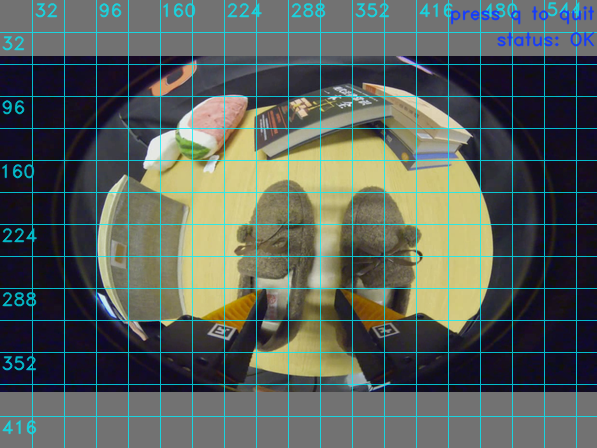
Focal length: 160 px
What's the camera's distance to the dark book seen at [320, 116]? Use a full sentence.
The dark book seen at [320, 116] has a depth from the camera of 0.194 meters.
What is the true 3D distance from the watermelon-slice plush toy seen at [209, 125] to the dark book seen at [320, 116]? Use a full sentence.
The distance separating the watermelon-slice plush toy seen at [209, 125] and the dark book seen at [320, 116] is roughly 0.234 meters.
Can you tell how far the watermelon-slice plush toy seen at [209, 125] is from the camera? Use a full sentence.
By my estimate, the watermelon-slice plush toy seen at [209, 125] is 0.223 meters from the camera.
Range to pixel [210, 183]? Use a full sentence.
The estimated depth of pixel [210, 183] from the camera is 0.281 meters.
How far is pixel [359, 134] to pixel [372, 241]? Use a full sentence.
The distance of pixel [359, 134] from pixel [372, 241] is about 0.285 meters.
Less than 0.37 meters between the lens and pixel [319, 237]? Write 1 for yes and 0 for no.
1
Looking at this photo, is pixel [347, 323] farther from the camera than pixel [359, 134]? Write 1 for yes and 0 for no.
0
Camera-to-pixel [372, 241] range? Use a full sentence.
Looking through the camera, pixel [372, 241] is about 0.132 meters away.
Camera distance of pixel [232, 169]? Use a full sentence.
Relative to the camera, pixel [232, 169] sits at a depth of 0.284 meters.
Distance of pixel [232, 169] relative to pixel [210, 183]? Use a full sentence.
A string stretched from pixel [210, 183] to pixel [232, 169] would measure 0.057 meters.
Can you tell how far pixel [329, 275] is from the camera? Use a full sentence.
Measured from the camera, pixel [329, 275] is 0.193 meters away.
